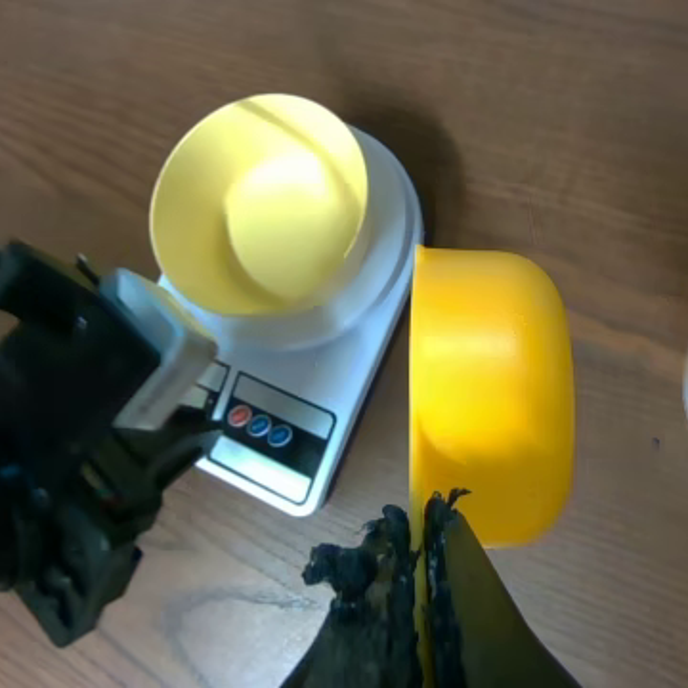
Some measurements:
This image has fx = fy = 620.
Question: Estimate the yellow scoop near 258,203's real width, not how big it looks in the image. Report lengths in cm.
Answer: About 11.3 cm.

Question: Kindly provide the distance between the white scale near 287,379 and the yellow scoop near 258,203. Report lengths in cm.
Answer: About 10.3 cm.

